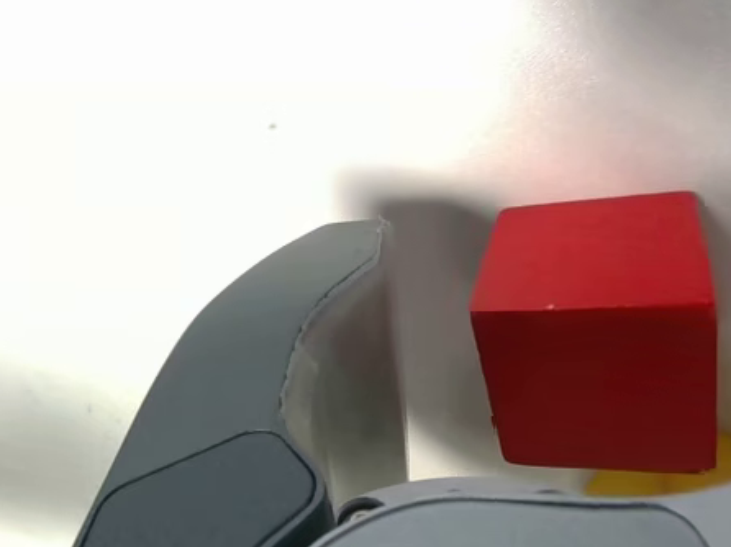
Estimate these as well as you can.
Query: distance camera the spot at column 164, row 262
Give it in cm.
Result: The depth is 18.7 centimetres.
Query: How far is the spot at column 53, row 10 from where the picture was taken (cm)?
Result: I'd estimate 15.3 centimetres.
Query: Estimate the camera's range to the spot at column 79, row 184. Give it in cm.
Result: I'd say 18.1 centimetres.
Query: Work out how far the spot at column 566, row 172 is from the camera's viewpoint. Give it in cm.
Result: Somewhere near 13.5 centimetres.
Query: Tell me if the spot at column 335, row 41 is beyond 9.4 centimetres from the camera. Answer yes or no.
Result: Yes.
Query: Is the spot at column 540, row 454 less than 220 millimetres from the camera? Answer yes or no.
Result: Yes.
